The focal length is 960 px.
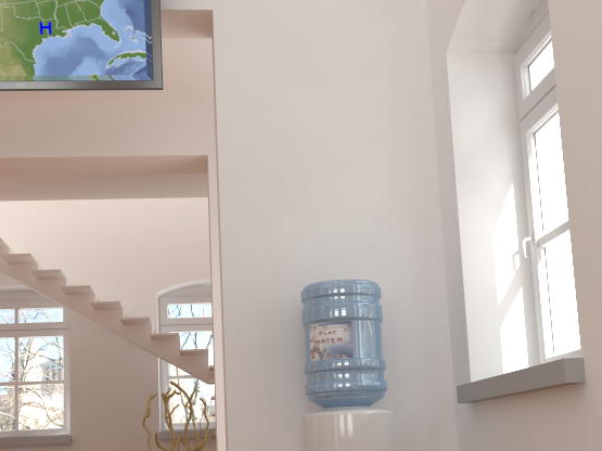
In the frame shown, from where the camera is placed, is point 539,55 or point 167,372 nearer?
point 539,55

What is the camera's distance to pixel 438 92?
16.2 ft

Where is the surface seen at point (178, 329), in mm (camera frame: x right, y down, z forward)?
(-1451, 1226, 11319)

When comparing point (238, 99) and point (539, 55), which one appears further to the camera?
point (238, 99)

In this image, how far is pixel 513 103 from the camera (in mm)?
4754

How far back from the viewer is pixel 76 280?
10997 mm

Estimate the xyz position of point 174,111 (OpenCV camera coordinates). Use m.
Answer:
(-0.97, -0.87, 7.45)

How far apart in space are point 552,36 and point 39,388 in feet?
35.0

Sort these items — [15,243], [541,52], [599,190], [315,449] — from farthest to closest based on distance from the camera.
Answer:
[15,243]
[541,52]
[315,449]
[599,190]

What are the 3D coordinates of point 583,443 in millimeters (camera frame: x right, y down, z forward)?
(931, 721, 3136)

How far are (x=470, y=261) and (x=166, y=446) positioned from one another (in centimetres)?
695

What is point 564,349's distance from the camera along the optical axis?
14.7ft

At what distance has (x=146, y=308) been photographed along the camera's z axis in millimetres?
11013

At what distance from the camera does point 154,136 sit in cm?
739

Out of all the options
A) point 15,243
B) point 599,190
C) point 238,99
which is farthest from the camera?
point 15,243

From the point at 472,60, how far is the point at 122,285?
7056 mm

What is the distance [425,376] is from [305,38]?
6.04 ft

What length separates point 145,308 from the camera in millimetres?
11011

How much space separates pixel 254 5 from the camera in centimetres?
506

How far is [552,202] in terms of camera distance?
4.66 m

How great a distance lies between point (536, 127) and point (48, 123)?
413cm

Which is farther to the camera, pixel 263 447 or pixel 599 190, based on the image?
pixel 263 447

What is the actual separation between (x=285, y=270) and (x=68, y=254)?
6822 mm
